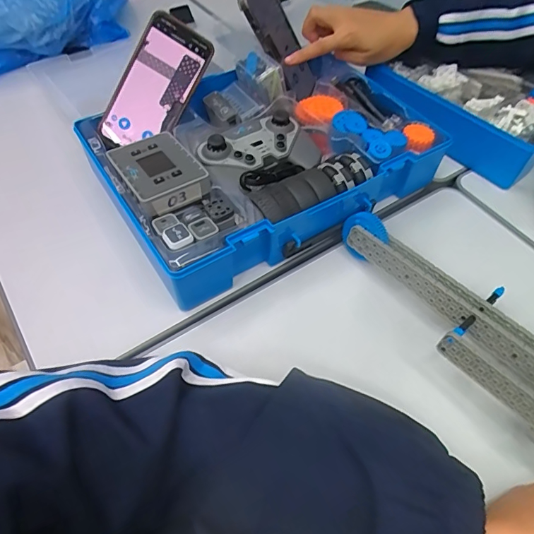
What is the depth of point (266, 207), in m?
0.470
